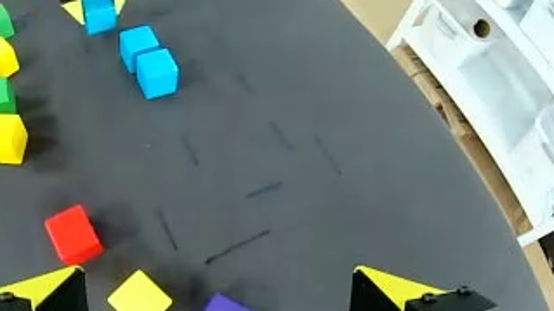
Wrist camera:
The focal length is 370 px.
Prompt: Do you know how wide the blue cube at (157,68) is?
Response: About 0.037 m across.

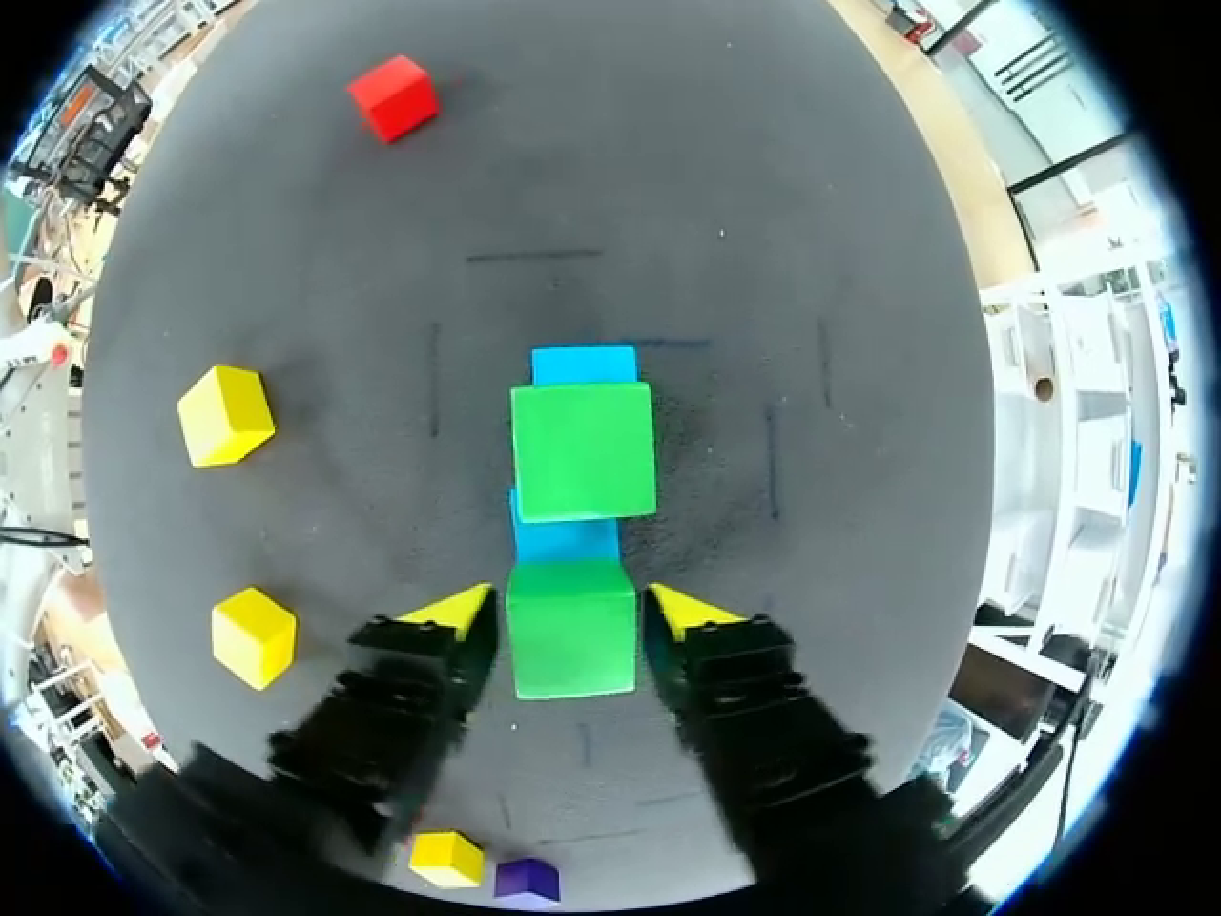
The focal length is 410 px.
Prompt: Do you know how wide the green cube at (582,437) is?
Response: About 0.030 m across.

